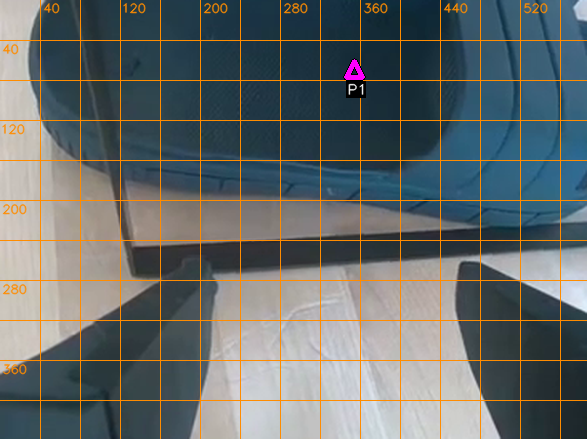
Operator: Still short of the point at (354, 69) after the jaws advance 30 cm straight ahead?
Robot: nope
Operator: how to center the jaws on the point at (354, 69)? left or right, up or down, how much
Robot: 1.6 cm to the right / 3.7 cm up
